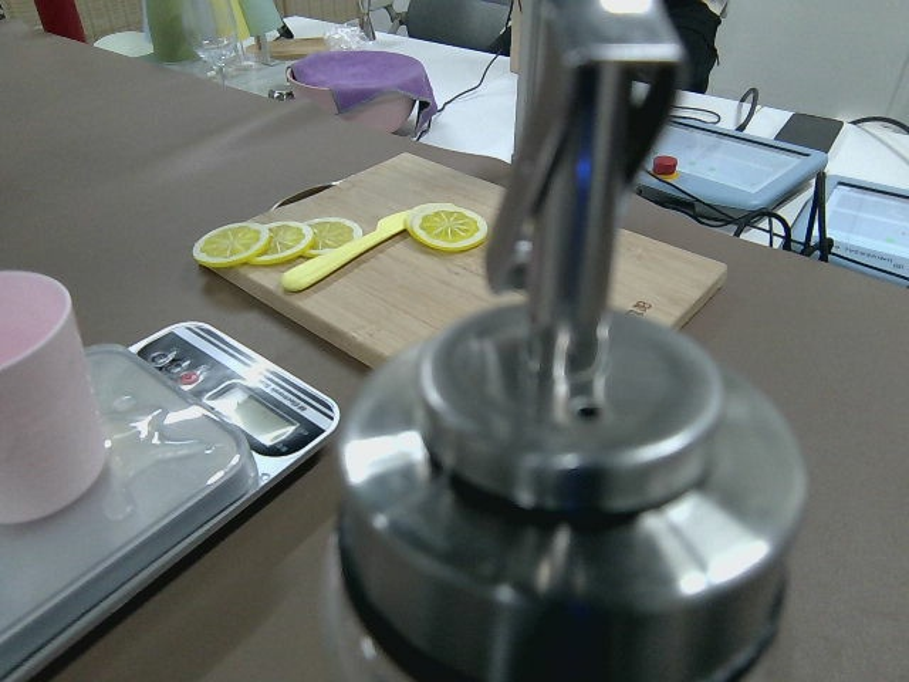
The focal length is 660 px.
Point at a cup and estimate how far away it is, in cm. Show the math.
Pixel: (51, 439)
Endpoints: (52, 279), (52, 512)
Size in pixels = 512 - 279 = 233 px
True size ≈ 9.7 cm
Depth = focal length · true size / size in pixels = 660 · 9.7 / 233 = 27.5 cm
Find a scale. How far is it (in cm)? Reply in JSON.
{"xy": [206, 422], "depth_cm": 32.3}
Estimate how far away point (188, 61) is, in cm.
103.5
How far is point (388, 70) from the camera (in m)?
0.958
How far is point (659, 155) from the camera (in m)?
0.867
